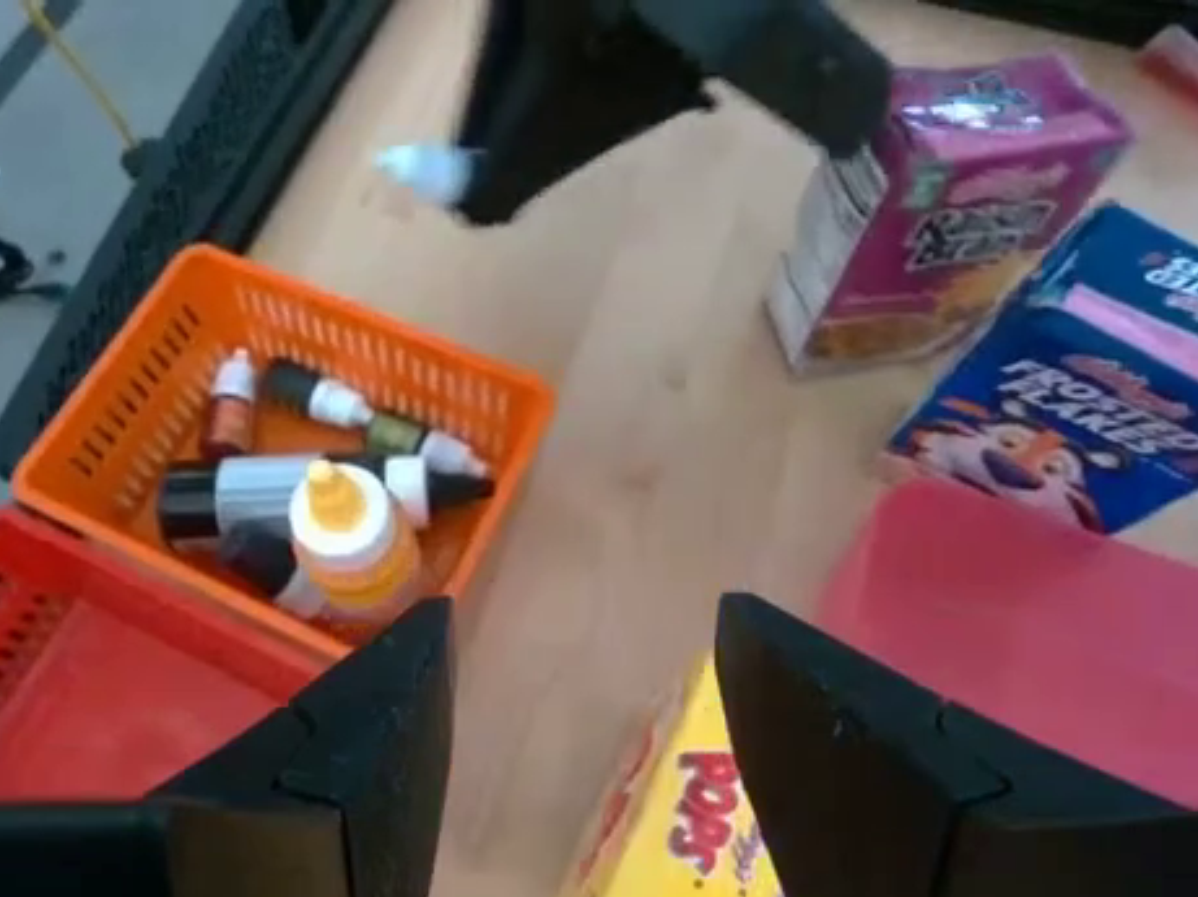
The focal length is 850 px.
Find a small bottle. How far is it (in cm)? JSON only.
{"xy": [315, 393], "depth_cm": 33.0}
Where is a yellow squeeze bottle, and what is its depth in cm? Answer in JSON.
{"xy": [354, 536], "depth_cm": 22.4}
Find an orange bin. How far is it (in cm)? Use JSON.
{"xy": [222, 302], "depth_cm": 32.7}
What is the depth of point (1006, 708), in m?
0.298
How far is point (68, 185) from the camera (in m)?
1.431
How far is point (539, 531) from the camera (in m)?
0.326
